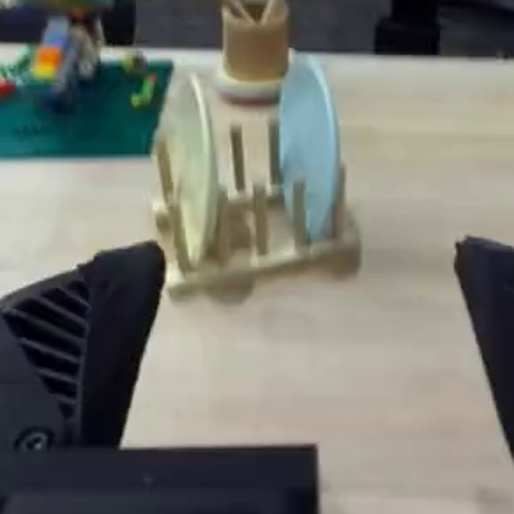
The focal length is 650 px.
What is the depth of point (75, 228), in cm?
45.8
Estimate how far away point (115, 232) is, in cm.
45.6
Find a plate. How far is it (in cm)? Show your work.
Location: (308, 113)
Endpoints: (309, 57), (309, 235)
Span in pixels = 235 - 57 = 178 px
Actual span ≈ 11.0 cm
Depth = focal length · actual span / span in pixels = 650 · 11.0 / 178 = 40.2 cm
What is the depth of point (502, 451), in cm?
33.0
